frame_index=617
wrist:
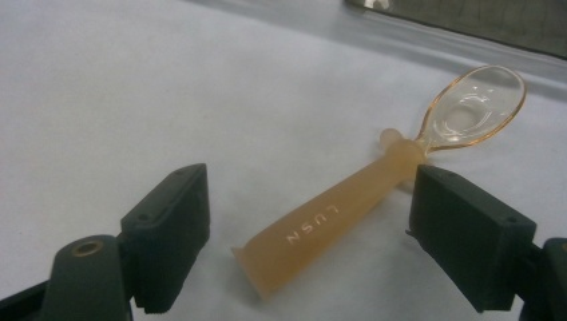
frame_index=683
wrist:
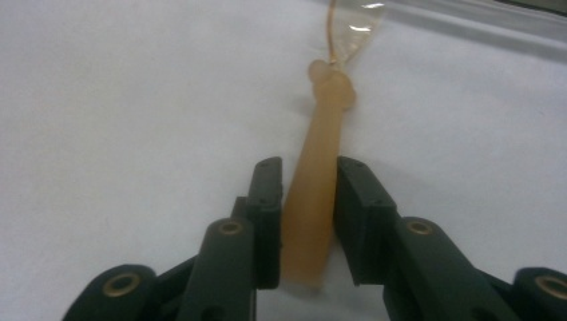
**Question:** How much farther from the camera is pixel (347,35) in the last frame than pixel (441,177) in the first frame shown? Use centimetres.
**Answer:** 5.8

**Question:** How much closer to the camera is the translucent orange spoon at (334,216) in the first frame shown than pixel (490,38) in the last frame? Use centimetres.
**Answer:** 3.6

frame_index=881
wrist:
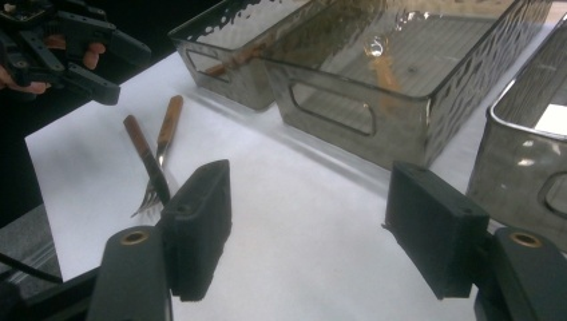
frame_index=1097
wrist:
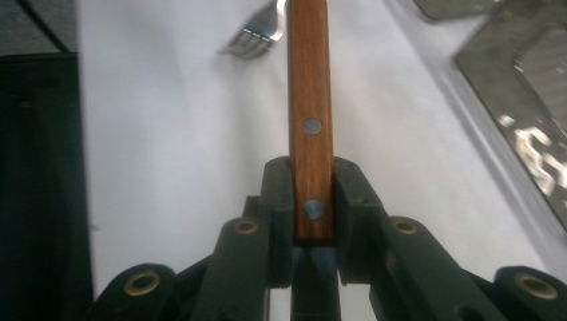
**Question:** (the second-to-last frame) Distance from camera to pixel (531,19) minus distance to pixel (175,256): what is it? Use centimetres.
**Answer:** 18.6

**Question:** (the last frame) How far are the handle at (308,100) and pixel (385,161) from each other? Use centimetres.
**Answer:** 9.7

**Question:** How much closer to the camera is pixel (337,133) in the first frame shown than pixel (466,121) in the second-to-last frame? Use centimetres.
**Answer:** 11.0

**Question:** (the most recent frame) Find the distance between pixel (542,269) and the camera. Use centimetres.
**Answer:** 15.9

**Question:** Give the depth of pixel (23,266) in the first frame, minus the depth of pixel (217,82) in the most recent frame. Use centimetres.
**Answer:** -6.5

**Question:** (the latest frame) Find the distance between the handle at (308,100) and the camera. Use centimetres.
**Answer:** 9.0

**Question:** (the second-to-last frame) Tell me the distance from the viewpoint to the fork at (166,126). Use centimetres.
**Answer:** 34.3

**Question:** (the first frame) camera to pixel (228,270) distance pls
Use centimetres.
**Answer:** 10.6

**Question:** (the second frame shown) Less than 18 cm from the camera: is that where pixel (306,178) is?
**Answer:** yes

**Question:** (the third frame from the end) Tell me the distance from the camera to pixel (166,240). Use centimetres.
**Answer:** 11.2

